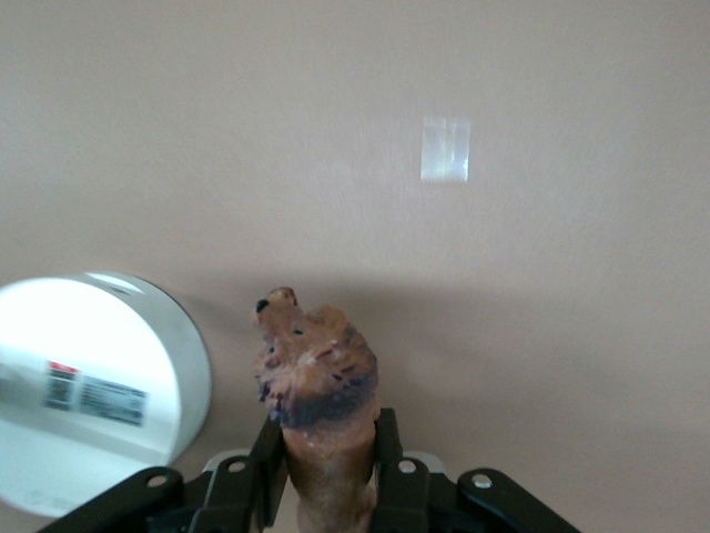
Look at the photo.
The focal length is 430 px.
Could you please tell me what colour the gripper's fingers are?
The gripper's fingers are black.
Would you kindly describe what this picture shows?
A black gripper holds a brown, carved-looking animal figurine above a plain beige surface, with a round white object bearing a label on the left and a small shiny clear patch at the upper right.
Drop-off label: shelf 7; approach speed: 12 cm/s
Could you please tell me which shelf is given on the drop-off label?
The drop-off label gives shelf 7.
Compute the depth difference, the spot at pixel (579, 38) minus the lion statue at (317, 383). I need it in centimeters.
8.7
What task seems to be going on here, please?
Gripping a small figurine
